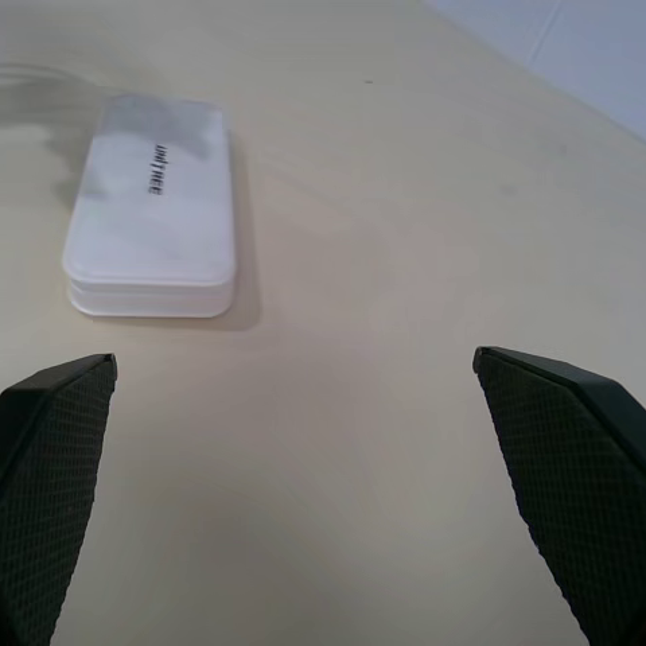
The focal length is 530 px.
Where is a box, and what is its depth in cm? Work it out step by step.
Position in the image: (155, 207)
Edges: (74, 204), (233, 208)
Apparent size = √((233 − 74)² + (208 − 204)²) = 159 px
Real size ≈ 7.0 cm
Depth = focal length × real size ÷ apparent size = 530 × 7.0 ÷ 159 = 23.3 cm
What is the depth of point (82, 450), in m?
0.084
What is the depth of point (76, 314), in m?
0.229
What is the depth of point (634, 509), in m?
0.061
